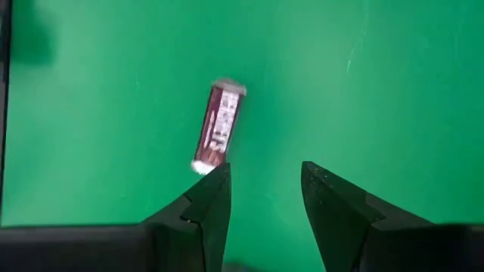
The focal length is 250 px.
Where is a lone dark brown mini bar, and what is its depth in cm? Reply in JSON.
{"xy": [218, 126], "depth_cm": 21.5}
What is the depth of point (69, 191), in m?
0.246
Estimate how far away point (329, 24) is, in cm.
20.2
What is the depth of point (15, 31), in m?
0.223
